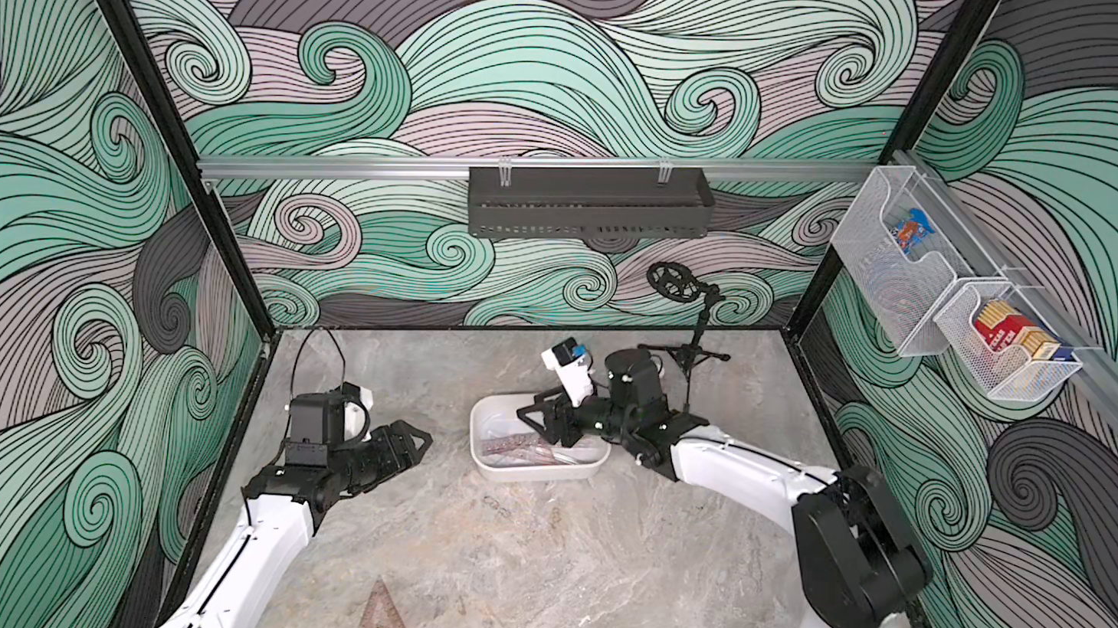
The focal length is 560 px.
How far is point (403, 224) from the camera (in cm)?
108.8
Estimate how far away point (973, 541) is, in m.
0.81
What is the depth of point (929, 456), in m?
0.89
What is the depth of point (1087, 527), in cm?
65.4
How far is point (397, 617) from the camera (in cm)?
84.4
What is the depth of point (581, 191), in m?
0.97
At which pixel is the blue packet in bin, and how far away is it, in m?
(909, 235), 0.857 m
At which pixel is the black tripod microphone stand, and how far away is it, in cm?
(679, 282), 98.4 cm
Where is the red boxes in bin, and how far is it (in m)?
(999, 325), 0.677 m
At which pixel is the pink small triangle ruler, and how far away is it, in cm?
(381, 615), 84.6 cm
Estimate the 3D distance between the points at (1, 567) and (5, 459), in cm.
11.9
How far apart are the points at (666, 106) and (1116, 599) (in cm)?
85.9
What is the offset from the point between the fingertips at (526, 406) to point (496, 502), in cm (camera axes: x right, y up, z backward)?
-4.8, -17.2, -9.6
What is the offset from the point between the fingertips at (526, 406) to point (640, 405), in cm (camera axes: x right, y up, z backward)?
13.8, 1.1, 16.8
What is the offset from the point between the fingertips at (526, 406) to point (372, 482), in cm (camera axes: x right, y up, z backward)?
-21.4, -9.6, 11.9
